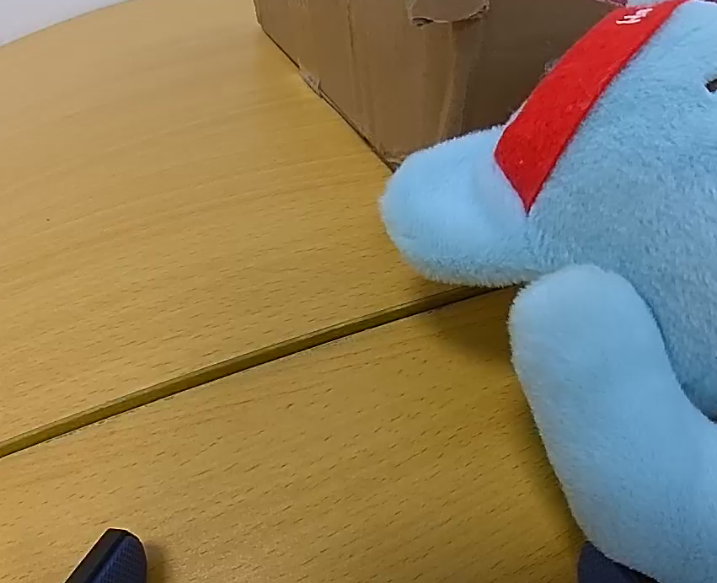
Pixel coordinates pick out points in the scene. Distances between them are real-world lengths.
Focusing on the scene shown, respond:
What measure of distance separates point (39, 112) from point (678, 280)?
40.7cm

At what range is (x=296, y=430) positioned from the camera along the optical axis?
132 millimetres

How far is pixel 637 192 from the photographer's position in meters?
0.081

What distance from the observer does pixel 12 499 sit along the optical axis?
0.113 metres

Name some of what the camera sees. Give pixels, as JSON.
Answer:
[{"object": "cardboard box", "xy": [371, 29]}]

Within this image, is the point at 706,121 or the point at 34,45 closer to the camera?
the point at 706,121

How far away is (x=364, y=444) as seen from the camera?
12.9 centimetres

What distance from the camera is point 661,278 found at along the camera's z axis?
7.9 cm

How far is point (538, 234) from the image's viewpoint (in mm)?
100

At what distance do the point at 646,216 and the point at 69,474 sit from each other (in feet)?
0.492

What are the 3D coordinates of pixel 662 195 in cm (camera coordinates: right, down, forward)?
(5.1, -1.8, 7.7)

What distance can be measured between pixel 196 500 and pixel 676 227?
0.120 meters

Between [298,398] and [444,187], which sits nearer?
[444,187]

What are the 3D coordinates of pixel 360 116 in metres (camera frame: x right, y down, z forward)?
(0.001, -0.081, 0.230)

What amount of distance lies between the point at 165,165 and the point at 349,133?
91 mm

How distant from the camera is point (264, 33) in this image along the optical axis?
40.6cm

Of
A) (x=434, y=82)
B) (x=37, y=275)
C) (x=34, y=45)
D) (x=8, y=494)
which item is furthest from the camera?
(x=34, y=45)

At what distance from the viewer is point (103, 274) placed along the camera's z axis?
0.179m
